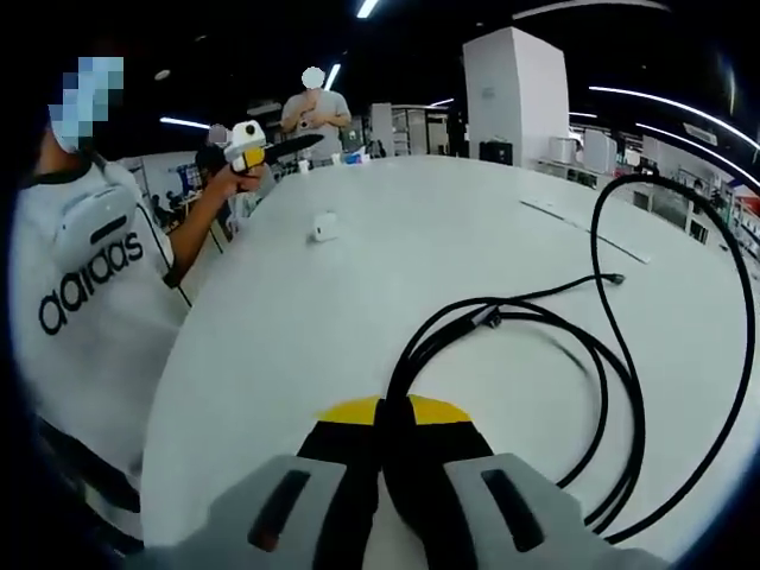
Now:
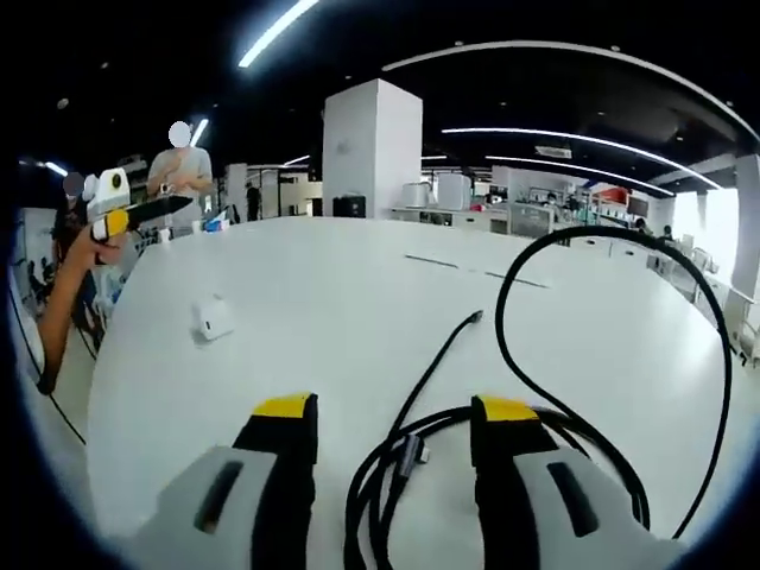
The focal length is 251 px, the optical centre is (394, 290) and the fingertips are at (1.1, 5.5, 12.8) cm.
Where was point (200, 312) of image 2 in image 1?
[313, 220]
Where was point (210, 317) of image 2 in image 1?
[321, 224]
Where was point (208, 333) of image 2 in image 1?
[318, 236]
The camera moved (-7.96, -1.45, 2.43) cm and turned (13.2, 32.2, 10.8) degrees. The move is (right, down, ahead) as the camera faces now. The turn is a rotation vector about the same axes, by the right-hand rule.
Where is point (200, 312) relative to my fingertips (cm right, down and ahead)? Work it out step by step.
Match in image 1: (313, 220)
Lens distortion: too large to triangulate
Depth by eye: about 18.6 cm
Right of the camera: about -18.6 cm
Down from the camera: about 2.2 cm
Offset = (right, down, depth) - fingertips = (-18.6, 2.2, 18.6) - (1.1, 5.5, 12.8) = (-19.7, -3.3, 5.8) cm
Between the fingers? no
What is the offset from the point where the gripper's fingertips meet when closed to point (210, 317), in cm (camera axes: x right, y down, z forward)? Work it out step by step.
Match in image 1: (321, 224)
Lens distortion: too large to triangulate
Depth by eye: about 19.4 cm
Right of the camera: about -17.8 cm
Down from the camera: about 2.7 cm
Offset = (right, down, depth) - fingertips = (-17.8, 2.7, 19.4) - (1.1, 5.5, 12.8) = (-18.9, -2.8, 6.6) cm
Between the fingers? no
